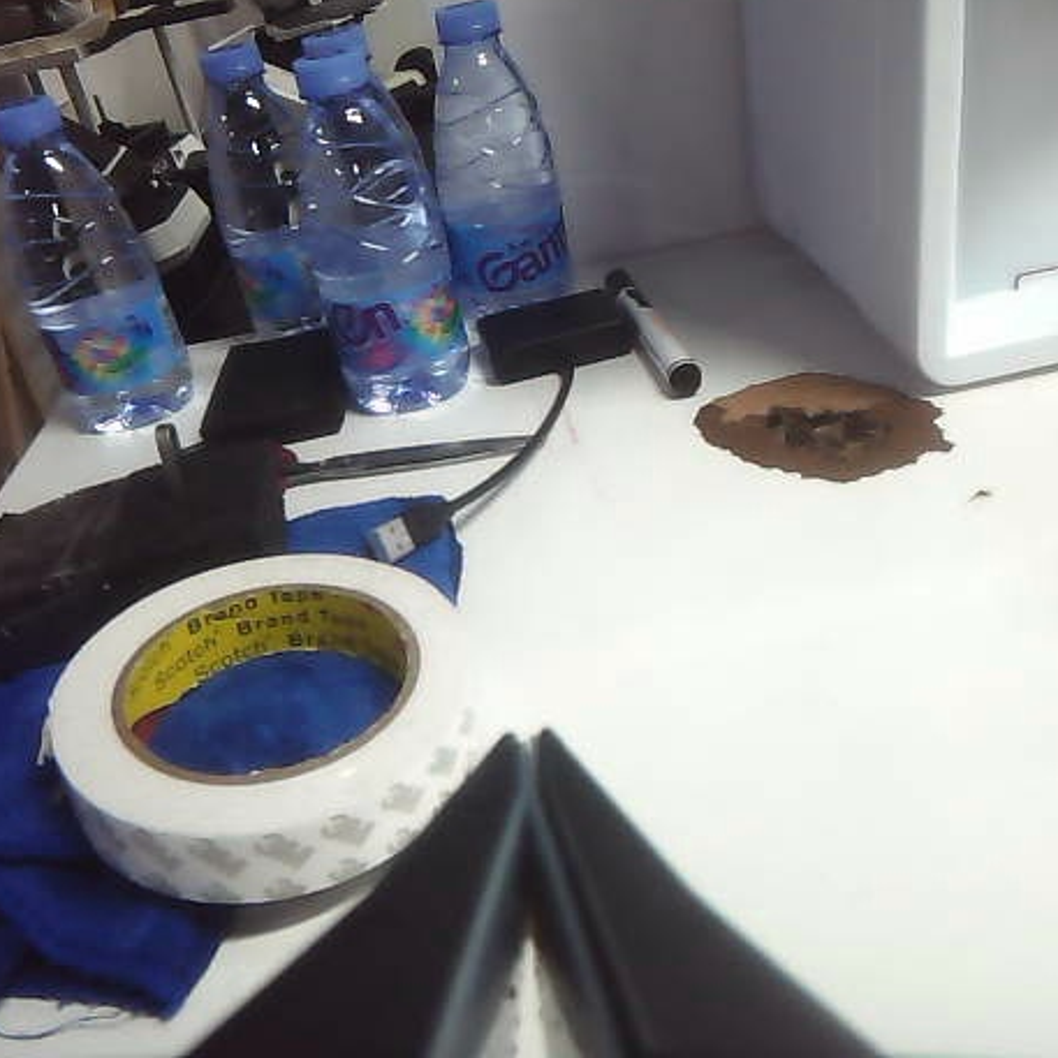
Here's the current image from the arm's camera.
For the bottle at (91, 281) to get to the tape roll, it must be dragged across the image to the right.
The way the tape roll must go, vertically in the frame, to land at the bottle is up.
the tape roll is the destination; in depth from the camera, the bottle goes closer
